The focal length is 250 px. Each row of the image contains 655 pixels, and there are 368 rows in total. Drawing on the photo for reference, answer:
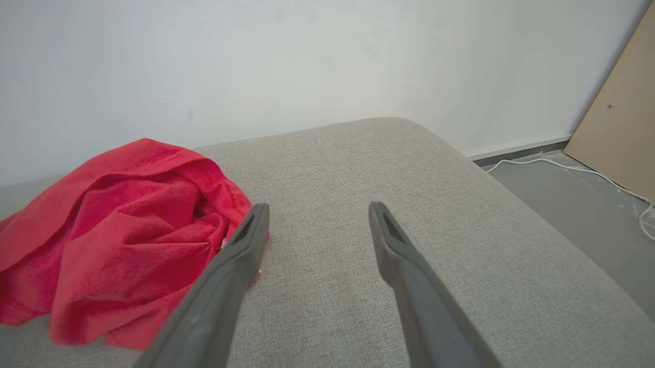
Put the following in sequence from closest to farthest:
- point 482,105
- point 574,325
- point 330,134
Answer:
1. point 574,325
2. point 330,134
3. point 482,105

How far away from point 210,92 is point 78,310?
18.03 inches

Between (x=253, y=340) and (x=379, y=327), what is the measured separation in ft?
0.311

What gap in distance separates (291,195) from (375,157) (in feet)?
0.456

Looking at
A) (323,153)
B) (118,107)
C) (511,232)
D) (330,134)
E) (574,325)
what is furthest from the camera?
(118,107)

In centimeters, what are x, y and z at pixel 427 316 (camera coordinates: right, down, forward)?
(2.5, 3.4, 6.2)

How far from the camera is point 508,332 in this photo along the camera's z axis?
0.186m

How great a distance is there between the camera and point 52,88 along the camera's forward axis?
1.397ft

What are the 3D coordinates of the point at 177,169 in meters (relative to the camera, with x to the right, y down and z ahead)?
(-0.129, -0.011, 0.217)

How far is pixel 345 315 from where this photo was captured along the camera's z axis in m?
0.196

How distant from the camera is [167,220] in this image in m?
0.198

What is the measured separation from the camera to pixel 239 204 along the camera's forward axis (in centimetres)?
23.6

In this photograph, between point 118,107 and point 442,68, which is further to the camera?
point 442,68

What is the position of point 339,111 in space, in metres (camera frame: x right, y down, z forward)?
(0.033, -0.174, 0.610)

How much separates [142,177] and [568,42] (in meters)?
1.042

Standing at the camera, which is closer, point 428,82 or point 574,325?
point 574,325

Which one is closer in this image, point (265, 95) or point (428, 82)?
point (265, 95)

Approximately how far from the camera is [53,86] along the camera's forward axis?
1.397ft

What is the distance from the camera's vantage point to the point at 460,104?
2.292 ft

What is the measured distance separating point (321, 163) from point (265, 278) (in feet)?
0.577

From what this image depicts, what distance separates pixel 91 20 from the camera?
0.390 metres

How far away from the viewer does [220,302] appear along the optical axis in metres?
0.067

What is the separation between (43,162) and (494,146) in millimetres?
1212
